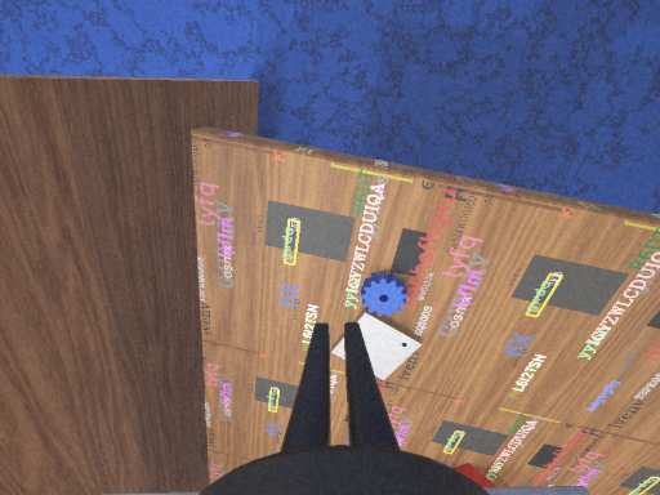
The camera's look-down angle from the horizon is 61 degrees.
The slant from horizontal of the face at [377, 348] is 0 degrees.
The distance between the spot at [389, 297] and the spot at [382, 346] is 6.6 centimeters.
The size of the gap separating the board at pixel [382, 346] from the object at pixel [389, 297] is 0.6 centimeters.
